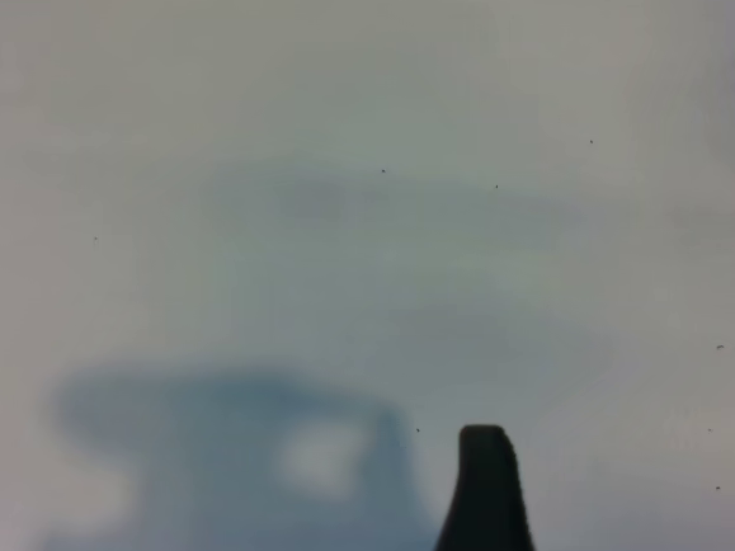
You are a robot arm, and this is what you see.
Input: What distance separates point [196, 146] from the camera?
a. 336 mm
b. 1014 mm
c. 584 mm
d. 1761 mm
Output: a. 336 mm
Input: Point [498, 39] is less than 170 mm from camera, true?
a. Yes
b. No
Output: b. No
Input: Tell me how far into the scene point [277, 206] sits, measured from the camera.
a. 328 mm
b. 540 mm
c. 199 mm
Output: a. 328 mm
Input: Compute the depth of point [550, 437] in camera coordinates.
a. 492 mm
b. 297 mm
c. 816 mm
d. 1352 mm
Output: b. 297 mm
